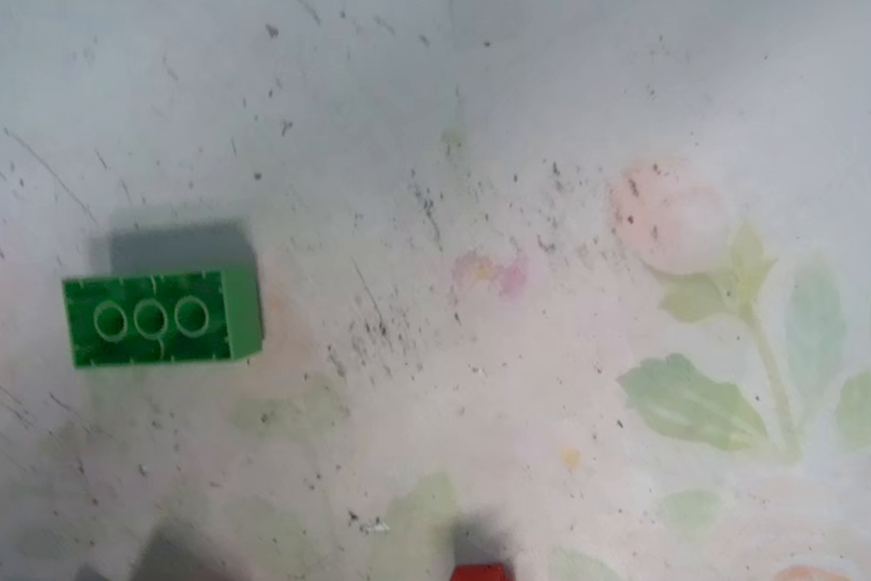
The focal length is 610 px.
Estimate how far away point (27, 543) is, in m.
0.271
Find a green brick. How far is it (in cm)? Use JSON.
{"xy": [162, 319], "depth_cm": 23.1}
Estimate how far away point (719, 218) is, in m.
0.213
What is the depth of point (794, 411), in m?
0.217
